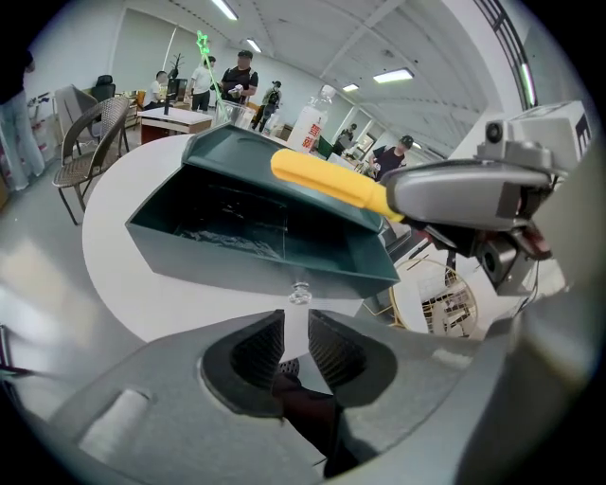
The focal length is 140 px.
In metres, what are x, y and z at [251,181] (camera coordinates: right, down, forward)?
(-0.044, -0.053, 0.120)

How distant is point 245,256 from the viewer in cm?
8.1

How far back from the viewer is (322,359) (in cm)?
8.5

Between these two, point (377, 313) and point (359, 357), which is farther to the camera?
point (377, 313)

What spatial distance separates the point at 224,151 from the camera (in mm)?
125

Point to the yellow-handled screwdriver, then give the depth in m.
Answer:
[328, 181], 0.081 m

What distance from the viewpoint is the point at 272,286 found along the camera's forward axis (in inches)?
4.97

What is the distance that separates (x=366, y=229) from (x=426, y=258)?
1.040 metres

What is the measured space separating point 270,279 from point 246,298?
3.3cm

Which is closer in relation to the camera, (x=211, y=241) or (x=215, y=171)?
(x=215, y=171)

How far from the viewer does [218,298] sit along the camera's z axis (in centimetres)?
11.5

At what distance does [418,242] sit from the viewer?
2.982ft

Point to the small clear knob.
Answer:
(298, 291)

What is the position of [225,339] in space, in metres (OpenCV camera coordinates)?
(-0.036, 0.048, 0.056)

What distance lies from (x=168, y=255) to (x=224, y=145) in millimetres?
129

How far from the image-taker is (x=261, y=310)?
0.121 meters

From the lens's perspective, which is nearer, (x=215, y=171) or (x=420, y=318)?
(x=215, y=171)

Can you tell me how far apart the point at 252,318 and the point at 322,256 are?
0.127m

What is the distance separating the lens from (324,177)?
81mm
